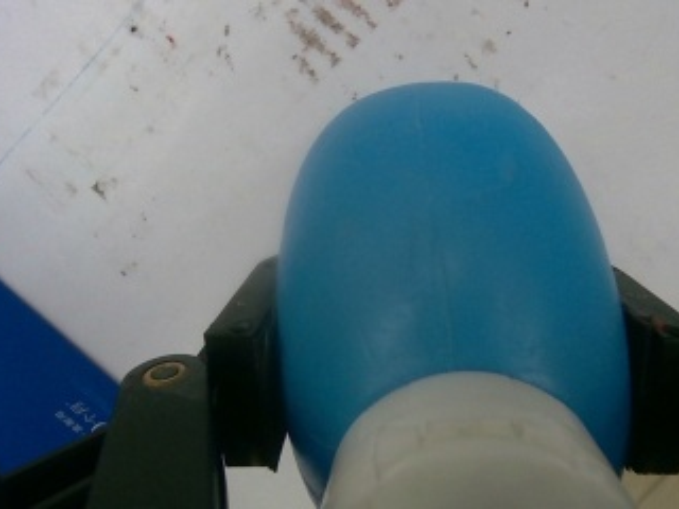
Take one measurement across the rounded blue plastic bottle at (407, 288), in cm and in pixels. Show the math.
True span ≈ 6.4 cm
Edges: (279, 302), (610, 267)
Apparent span = √((610 - 279)² + (302 - 267)²) = 333 px
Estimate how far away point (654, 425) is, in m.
0.079
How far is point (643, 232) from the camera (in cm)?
23.5
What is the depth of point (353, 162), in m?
0.090
